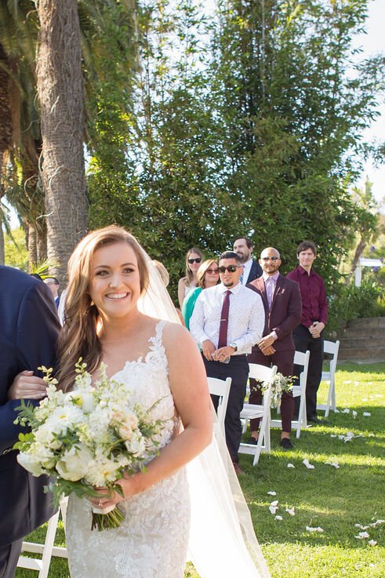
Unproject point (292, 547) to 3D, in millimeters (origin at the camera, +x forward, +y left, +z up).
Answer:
(6389, -795, -2047)

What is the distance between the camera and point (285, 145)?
1941cm

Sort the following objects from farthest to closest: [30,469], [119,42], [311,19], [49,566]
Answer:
[311,19], [119,42], [49,566], [30,469]

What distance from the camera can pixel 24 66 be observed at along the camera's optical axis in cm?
1918

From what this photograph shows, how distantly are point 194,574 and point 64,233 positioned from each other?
611 centimetres

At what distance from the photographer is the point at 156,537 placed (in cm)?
297

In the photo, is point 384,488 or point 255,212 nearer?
point 384,488

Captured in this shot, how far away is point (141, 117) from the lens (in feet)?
58.0

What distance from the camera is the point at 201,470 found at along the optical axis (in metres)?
3.95

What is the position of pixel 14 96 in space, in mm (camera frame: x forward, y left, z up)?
(19803, 4245, 4546)

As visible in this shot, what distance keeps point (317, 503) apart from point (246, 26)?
52.2 ft

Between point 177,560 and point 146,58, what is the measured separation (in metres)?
16.0

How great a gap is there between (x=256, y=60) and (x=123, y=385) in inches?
766

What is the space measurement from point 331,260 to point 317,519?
13848 mm

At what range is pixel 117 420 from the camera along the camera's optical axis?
103 inches

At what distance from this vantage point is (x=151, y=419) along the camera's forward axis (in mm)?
2927

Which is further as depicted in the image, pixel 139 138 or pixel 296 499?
pixel 139 138

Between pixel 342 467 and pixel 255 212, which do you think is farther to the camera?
pixel 255 212

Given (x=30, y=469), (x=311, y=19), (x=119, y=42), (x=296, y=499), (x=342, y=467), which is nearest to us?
(x=30, y=469)

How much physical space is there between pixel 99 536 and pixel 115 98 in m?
14.8

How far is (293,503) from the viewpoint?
7.77 m

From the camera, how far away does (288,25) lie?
20482 millimetres

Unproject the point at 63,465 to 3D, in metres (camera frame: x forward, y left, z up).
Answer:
(2.57, 0.42, -0.57)
